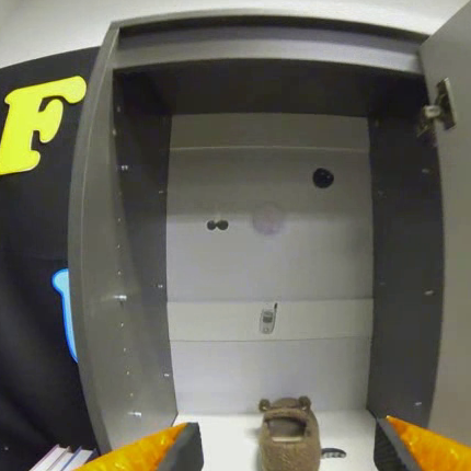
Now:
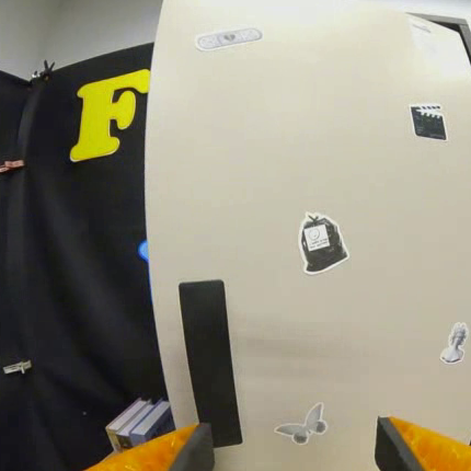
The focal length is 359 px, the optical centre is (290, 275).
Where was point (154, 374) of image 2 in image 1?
[75, 413]
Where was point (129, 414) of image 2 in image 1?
[49, 461]
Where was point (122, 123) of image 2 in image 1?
[45, 135]
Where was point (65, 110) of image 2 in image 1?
out of view
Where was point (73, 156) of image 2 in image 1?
out of view
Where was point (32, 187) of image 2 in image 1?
out of view
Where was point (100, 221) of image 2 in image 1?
[12, 243]
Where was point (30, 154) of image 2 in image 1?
out of view
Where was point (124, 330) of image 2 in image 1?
[37, 365]
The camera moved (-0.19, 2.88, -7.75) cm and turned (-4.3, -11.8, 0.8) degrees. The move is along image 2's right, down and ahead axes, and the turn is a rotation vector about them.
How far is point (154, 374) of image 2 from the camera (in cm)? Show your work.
Match in image 1: (75, 413)
Lens distortion: too large to triangulate
Depth by eye: about 87.7 cm
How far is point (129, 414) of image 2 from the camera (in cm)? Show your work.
Match in image 1: (49, 461)
Lens distortion: too large to triangulate
Depth by eye: about 58.1 cm
